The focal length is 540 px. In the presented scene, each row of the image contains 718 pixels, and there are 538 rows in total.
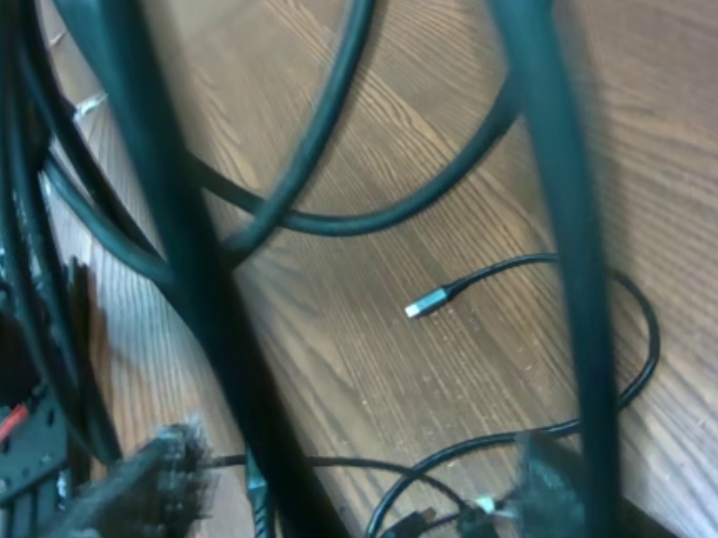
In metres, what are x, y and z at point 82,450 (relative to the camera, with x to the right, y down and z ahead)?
(-0.202, 0.133, 0.398)

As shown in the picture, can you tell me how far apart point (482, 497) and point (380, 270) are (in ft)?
0.57

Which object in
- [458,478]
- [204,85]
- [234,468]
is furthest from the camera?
[204,85]

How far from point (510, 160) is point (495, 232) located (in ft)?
0.23

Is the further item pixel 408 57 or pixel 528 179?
pixel 408 57

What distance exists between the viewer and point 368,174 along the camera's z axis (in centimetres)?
47.3

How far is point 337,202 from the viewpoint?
1.534 feet

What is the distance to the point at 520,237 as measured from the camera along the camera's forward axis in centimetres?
36.7

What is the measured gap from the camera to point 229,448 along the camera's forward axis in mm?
362

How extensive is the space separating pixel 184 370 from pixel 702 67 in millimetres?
454

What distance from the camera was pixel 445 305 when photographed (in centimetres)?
35.9

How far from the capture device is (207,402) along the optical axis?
0.39m

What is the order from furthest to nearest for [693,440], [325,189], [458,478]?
[325,189] → [458,478] → [693,440]

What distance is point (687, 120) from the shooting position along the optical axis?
0.37 m

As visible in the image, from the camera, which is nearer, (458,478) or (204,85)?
(458,478)

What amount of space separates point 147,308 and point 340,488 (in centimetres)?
26.6

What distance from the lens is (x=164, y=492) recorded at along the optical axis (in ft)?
0.24

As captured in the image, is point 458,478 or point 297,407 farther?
point 297,407

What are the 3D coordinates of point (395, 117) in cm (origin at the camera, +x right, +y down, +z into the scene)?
(3.5, -14.3, 50.7)

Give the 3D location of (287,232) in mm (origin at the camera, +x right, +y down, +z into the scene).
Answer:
(-62, -32, 473)

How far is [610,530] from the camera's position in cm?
6.4

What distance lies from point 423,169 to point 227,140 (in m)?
0.27

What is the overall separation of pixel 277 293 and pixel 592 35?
35.3 cm
